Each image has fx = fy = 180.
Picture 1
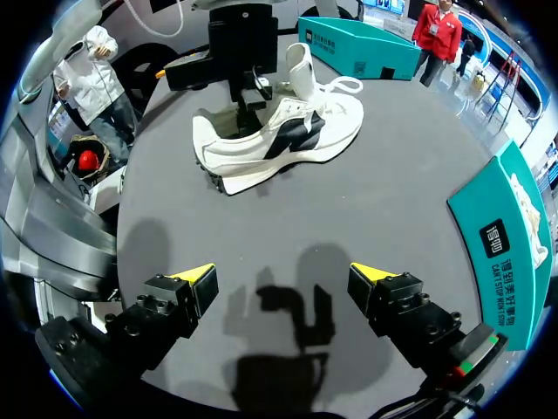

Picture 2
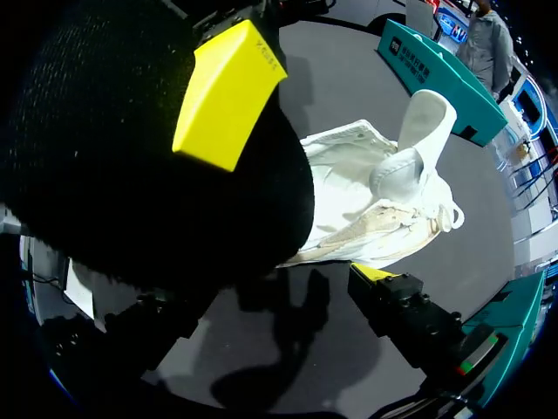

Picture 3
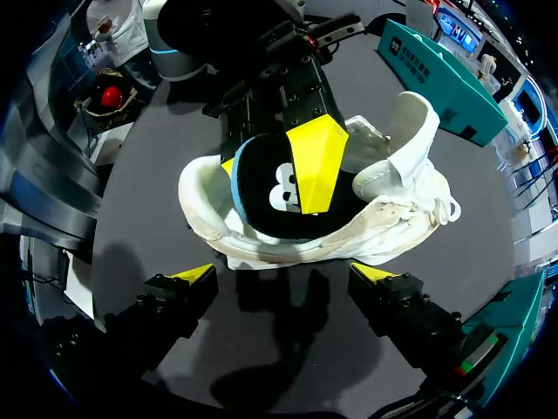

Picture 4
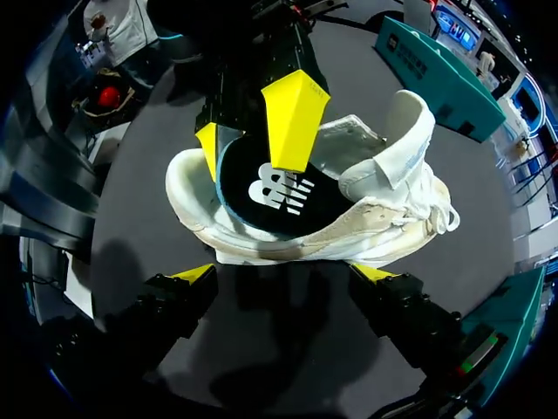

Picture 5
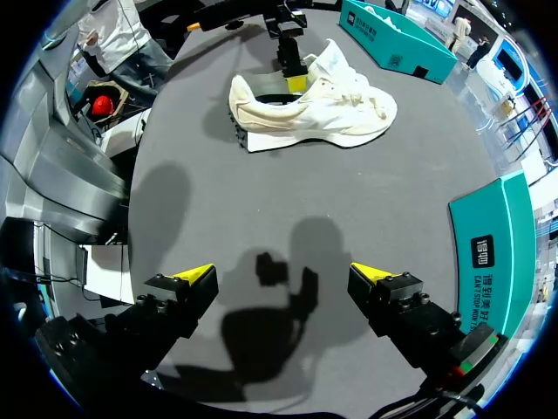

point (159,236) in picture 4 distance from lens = 19.1 cm
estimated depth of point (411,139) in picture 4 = 6.0 cm
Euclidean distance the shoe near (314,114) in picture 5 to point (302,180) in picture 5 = 9.8 cm
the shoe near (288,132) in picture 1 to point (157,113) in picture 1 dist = 45.7 cm
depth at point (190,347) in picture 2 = 14.6 cm
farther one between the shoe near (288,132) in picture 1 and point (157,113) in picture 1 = point (157,113) in picture 1
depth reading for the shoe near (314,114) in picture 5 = 22.4 cm
